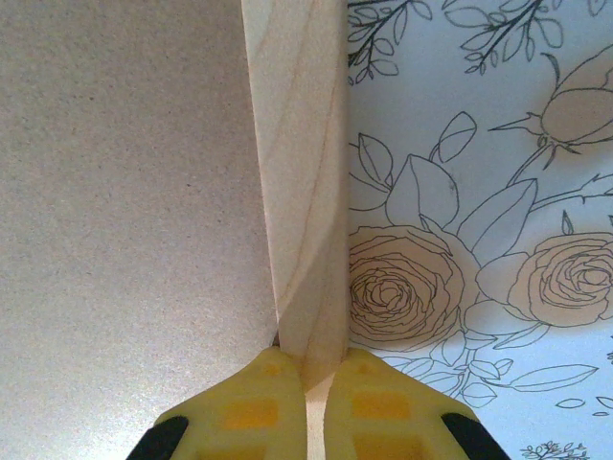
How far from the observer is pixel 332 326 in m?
0.086

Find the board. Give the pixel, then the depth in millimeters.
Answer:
(124, 192), 89 millimeters

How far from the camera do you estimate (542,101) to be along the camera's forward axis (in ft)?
0.224

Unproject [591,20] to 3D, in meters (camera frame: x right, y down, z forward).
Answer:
(0.047, -0.035, 0.062)

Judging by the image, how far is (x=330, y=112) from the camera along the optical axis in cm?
6.9

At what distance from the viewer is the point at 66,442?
0.145 metres

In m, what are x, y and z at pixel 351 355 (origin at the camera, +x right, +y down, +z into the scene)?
(0.010, 0.030, 0.089)

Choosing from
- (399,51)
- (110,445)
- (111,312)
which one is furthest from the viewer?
(110,445)

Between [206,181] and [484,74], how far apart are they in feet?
0.198

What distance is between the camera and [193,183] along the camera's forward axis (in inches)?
3.35

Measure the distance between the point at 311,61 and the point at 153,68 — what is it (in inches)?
1.29

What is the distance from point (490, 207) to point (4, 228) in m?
0.124

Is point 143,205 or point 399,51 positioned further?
point 143,205

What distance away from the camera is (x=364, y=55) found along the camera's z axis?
69mm

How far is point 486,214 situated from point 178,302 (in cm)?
8.1

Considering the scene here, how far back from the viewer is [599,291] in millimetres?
84

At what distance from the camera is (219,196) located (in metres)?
0.086

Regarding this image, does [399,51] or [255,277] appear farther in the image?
[255,277]
